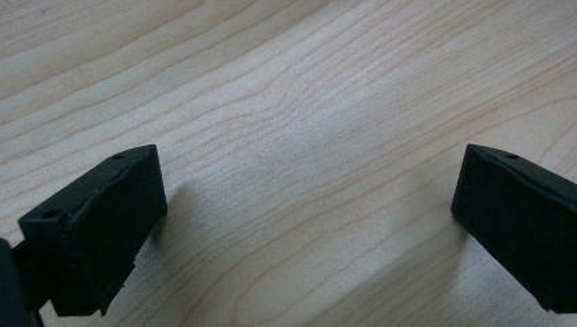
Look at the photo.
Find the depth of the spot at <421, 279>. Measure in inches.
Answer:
3.5 inches
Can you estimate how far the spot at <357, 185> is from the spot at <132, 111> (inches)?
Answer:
3.4 inches
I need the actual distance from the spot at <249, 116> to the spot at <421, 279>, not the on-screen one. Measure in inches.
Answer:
3.1 inches
